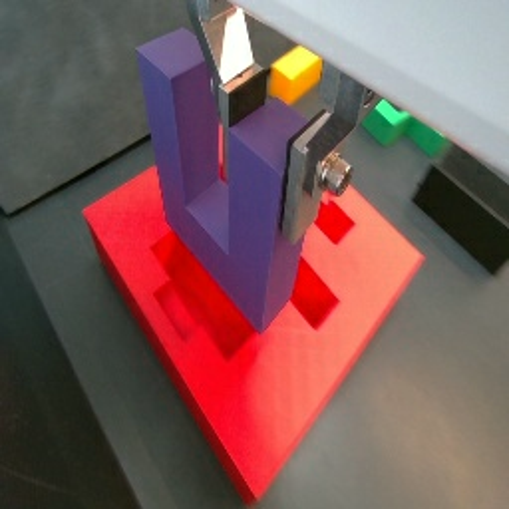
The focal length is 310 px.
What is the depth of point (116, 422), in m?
0.25
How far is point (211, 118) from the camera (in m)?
0.18
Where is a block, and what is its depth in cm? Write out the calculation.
Location: (297, 72)
Edges: (281, 59), (307, 92)
Apparent size = √((307 − 281)² + (92 − 59)²) = 42 px
True size ≈ 6.2 cm
Depth = focal length × true size / apparent size = 310 × 6.2 / 42 = 45.8 cm
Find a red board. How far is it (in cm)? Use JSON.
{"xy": [255, 396], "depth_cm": 22.3}
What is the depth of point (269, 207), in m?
0.13
